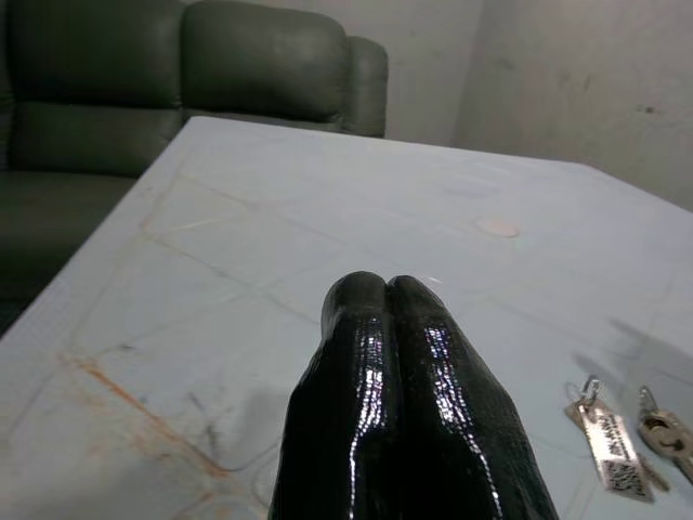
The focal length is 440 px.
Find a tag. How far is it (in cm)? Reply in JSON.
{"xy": [619, 468], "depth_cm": 20.7}
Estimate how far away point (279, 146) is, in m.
0.697
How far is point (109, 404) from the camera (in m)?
0.197
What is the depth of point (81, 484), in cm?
16.4
